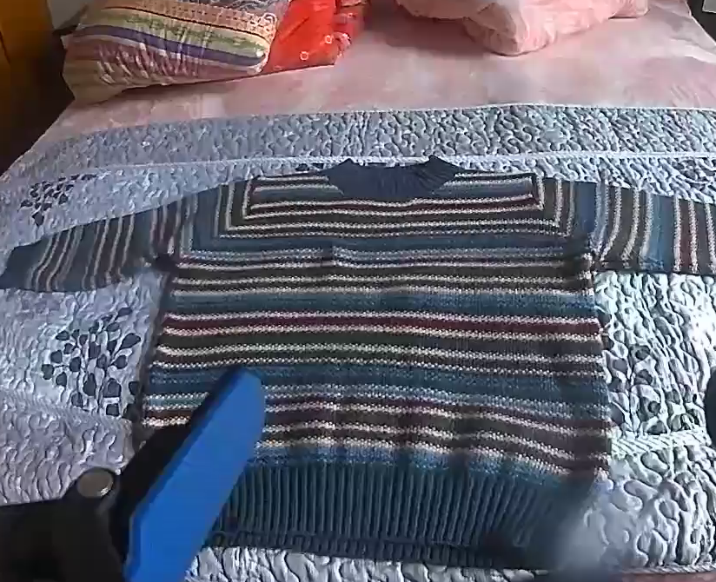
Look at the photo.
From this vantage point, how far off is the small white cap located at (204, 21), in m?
No small white cap visible.
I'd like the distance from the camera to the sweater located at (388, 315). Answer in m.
Approximately 0.599 metres.
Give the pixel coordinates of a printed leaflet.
Not in this picture.
